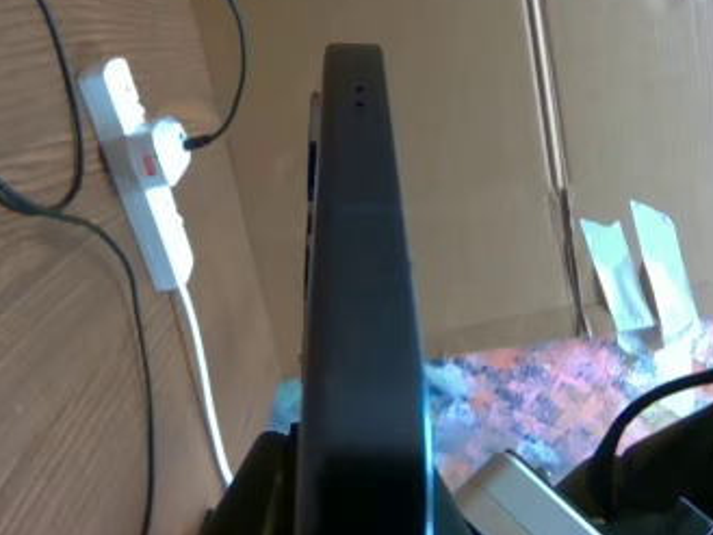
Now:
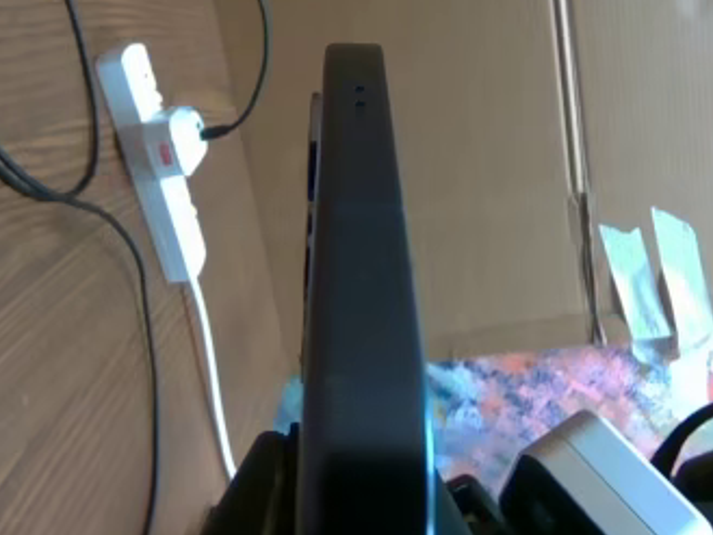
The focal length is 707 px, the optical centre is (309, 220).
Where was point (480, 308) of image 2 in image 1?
[467, 306]
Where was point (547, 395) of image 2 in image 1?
[536, 388]
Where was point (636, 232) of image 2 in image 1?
[616, 225]
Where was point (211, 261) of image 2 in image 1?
[199, 268]
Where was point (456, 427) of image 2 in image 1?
[448, 424]
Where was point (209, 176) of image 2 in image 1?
[193, 185]
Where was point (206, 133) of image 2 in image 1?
[189, 143]
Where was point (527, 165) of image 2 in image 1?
[508, 163]
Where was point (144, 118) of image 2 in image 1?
[127, 130]
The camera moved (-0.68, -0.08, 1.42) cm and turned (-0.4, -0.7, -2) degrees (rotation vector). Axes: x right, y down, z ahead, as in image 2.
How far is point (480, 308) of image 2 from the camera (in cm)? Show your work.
Same point in image 1: (467, 306)
Lens distortion: small
With the camera's turn undone = (467, 306) rotated by (0.4, 0.7, 2) degrees = (473, 307)
Disparity in x = 473 - 480 = -7 px, too small to triangulate
Estimated depth ~ 100.7 cm
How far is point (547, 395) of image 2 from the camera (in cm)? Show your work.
Same point in image 1: (536, 388)
Lens distortion: small
With the camera's turn undone = (536, 388) rotated by (0.4, 0.7, 2) degrees = (539, 391)
Disparity in x = 539 - 547 = -8 px, too small to triangulate
Estimated depth ~ 103.0 cm
